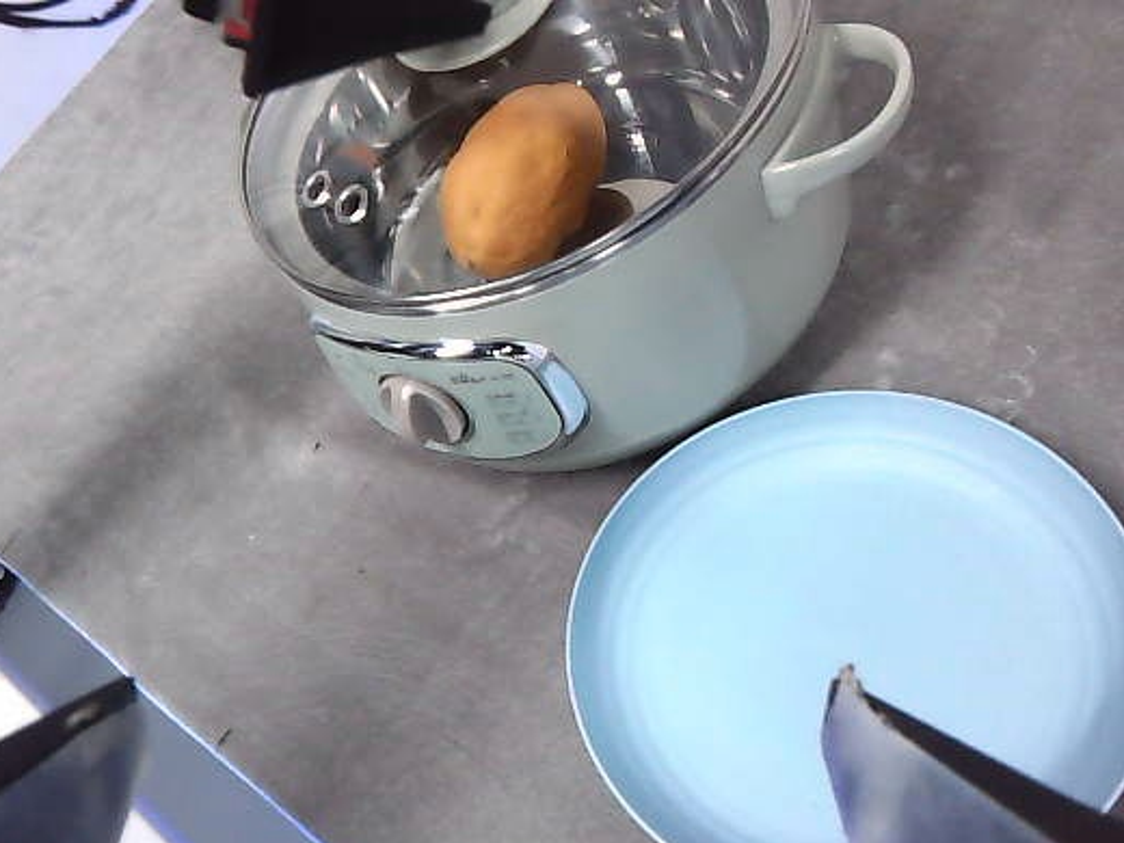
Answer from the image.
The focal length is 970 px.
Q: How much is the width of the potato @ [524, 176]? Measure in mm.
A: Around 64 millimeters, I'd say.
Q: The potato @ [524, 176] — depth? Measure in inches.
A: 16.4 inches or so.
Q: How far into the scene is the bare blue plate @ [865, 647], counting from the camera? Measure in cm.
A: It's 36.6 centimeters away.
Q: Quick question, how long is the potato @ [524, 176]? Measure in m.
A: Roughly 0.093 meters at its longest.
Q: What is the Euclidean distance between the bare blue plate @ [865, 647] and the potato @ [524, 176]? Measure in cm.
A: Roughly 23.7 centimeters.
